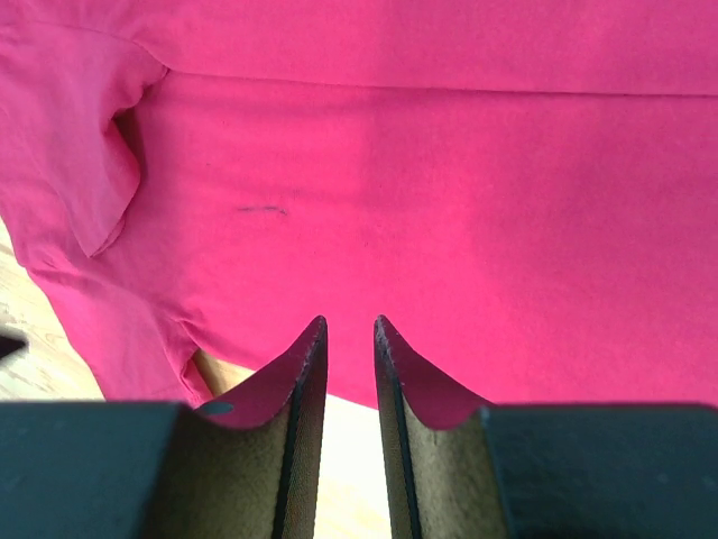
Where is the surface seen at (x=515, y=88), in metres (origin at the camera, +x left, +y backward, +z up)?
(-0.068, -0.181, 0.075)

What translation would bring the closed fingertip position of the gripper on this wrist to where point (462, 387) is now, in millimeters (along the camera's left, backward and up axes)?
(-23, 61, -4)

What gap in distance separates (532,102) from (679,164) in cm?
6.1

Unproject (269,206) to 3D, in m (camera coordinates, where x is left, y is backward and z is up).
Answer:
(0.050, -0.259, 0.037)

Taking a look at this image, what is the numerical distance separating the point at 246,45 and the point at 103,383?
1.145 feet

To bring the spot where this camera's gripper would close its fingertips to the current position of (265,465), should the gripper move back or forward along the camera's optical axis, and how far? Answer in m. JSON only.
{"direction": "back", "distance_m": 0.099}

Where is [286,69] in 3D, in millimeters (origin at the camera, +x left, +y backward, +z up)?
(35, -223, 103)

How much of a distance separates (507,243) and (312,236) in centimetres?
10.8

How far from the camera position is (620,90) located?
0.165m

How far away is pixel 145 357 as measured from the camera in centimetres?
36.9

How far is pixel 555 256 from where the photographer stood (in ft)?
0.646

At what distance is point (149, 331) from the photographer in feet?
1.159

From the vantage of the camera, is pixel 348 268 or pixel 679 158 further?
pixel 348 268

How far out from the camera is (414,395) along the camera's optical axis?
0.268ft

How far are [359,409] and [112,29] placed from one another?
279 mm

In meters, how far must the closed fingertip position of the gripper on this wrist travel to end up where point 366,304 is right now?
0.103

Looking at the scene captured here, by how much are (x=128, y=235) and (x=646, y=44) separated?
0.330 meters

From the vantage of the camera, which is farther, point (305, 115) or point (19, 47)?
point (19, 47)

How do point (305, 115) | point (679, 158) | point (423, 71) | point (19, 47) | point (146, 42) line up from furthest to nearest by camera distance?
point (19, 47) > point (146, 42) > point (305, 115) > point (423, 71) > point (679, 158)

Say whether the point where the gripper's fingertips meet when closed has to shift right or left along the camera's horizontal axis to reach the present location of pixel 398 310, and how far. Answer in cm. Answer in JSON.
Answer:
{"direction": "right", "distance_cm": 2.6}

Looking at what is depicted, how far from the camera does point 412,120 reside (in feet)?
0.675

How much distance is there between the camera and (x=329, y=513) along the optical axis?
0.329 meters

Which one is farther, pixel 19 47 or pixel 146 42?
pixel 19 47

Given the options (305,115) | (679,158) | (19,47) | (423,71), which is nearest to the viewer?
(679,158)

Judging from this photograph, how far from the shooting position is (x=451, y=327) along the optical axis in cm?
23.2

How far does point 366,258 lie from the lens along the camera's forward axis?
241mm

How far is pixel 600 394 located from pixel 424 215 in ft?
0.400
